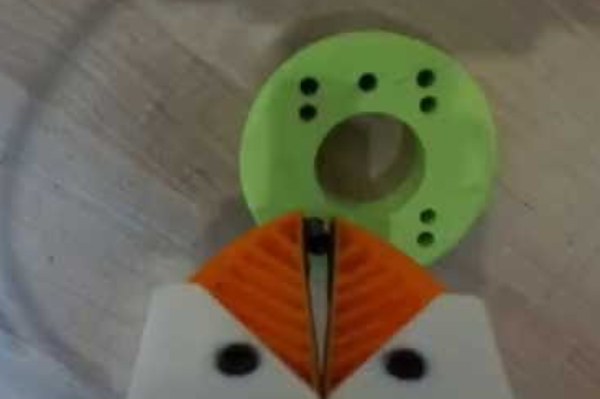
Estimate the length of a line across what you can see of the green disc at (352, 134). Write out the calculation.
Real size ≈ 8.6 cm
Edges: (250, 109), (494, 170)
Size in pixels = sqrt((494 - 250)^2 + (170 - 109)^2) = 252 px
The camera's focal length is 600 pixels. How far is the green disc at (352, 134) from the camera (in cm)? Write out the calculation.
Depth = focal length * real size / size in pixels = 600 * 8.6 / 252 = 20.5 cm
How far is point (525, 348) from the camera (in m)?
0.25
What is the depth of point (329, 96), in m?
0.20
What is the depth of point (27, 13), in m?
0.20
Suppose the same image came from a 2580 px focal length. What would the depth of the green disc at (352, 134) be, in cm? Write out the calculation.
Depth = focal length * real size / size in pixels = 2580 * 8.6 / 252 = 88.0 cm
